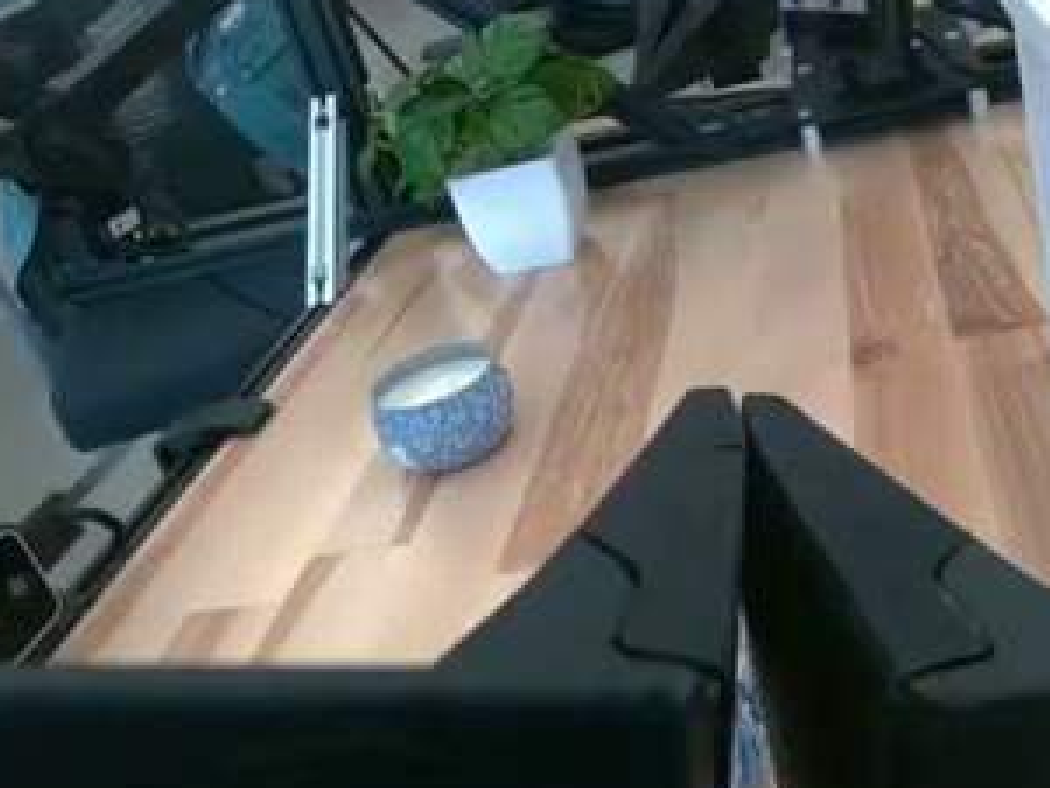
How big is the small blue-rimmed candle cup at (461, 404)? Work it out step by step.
Physical size ≈ 5.8 cm
Endpoints: (376, 426), (512, 392)
Apparent size = sqrt((512 - 376)^2 + (426 - 392)^2) = 140 px
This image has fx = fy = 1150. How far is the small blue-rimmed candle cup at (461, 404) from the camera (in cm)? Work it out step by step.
Distance = focal length * physical size / apparent size = 1150 * 5.8 / 140 = 47.6 cm
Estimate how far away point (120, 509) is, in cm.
52.8
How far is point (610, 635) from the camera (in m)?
0.062
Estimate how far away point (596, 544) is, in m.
0.073
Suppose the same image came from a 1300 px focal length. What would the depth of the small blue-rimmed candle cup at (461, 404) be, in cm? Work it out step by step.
Distance = focal length * physical size / apparent size = 1300 * 5.8 / 140 = 53.9 cm
